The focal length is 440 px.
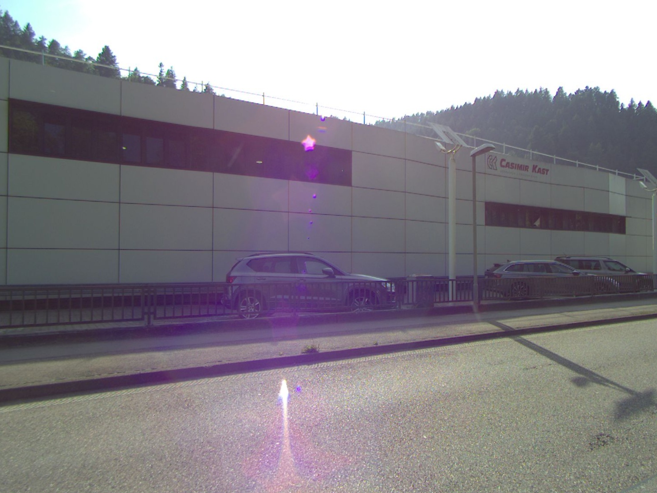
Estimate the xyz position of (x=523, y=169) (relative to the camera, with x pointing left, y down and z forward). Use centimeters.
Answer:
(-1121, -425, 2581)

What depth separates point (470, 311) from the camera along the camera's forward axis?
1000cm

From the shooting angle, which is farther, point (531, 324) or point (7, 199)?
point (7, 199)

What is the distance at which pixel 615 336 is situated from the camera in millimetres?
7920

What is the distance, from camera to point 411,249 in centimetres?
2045

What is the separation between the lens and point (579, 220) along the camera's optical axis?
29.3m

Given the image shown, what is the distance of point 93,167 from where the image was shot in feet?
43.9

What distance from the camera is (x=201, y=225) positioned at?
15.0m

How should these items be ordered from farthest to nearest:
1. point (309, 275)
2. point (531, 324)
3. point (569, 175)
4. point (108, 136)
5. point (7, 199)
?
point (569, 175) > point (108, 136) > point (7, 199) > point (309, 275) > point (531, 324)

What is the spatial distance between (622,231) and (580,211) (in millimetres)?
5281

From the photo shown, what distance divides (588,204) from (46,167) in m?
29.9

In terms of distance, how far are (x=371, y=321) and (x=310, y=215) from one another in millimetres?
9639

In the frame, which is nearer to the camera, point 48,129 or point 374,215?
point 48,129

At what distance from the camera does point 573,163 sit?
28.2m

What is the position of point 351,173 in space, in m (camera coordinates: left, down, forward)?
(-0.94, -2.95, 18.53)

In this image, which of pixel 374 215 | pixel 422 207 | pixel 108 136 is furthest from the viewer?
pixel 422 207

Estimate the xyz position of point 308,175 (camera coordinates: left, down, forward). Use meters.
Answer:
(0.82, -2.81, 17.90)

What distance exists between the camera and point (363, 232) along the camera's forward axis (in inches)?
741

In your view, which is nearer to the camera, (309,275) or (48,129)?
(309,275)

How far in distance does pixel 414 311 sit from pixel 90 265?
10.1m

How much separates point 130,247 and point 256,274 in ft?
19.6

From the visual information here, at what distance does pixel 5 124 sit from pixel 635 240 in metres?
38.1

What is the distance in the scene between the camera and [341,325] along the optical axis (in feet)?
25.4
